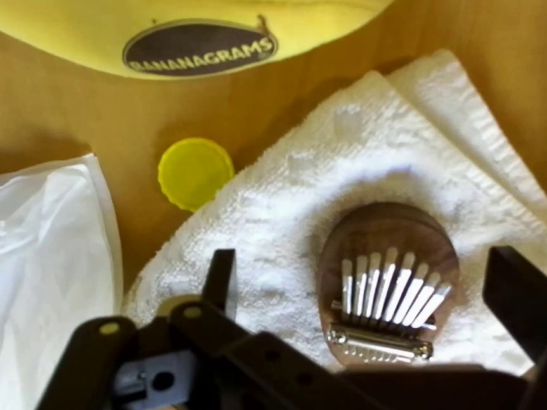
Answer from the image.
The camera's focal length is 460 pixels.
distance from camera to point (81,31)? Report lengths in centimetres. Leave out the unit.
15
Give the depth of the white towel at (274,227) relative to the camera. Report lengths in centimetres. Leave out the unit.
18
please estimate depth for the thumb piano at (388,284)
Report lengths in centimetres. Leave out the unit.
17
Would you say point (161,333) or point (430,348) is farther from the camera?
point (430,348)
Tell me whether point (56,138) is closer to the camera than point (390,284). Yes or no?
no
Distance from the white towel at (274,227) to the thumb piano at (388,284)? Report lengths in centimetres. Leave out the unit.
5
